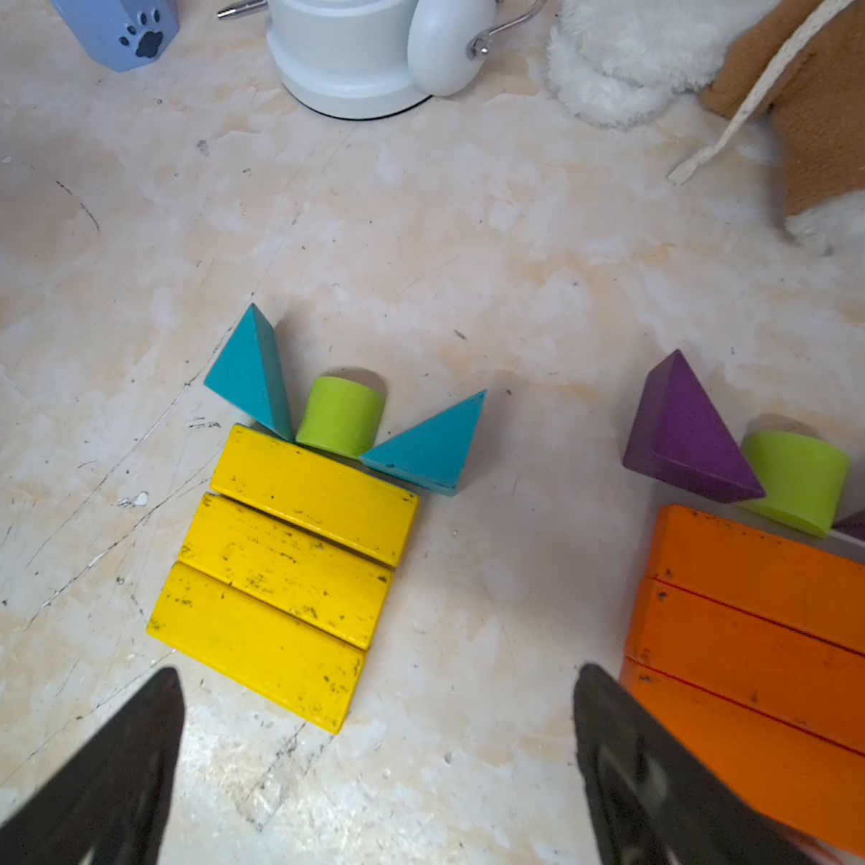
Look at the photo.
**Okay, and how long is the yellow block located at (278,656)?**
8.9 cm

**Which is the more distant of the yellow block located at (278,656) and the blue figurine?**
The blue figurine

